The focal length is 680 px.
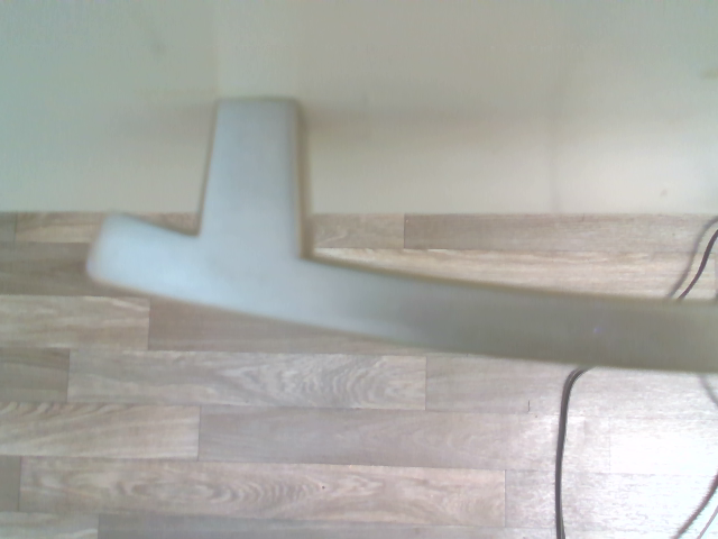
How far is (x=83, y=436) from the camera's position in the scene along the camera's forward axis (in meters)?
0.846

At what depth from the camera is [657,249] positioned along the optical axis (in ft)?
2.735

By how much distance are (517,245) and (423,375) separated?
0.651 feet

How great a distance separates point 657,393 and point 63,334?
731 millimetres

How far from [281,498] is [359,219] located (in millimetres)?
353

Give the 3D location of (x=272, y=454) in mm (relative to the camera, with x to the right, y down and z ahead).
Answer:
(-108, 232, 833)

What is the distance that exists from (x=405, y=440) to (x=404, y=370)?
0.085 meters

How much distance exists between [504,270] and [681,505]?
0.344 m

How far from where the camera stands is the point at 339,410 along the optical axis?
834 mm

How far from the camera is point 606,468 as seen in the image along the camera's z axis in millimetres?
815

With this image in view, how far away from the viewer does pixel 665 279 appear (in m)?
0.830

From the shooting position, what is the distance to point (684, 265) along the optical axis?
0.831 m

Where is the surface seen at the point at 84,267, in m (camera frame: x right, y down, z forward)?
(-0.348, 0.004, 0.863)

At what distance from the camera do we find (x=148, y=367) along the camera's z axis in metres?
0.849

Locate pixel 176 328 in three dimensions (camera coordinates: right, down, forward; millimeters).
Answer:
(-229, 80, 851)

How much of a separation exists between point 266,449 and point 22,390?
31.4 cm

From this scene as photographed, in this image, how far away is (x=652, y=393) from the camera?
82.0 centimetres

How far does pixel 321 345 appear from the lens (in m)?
0.842
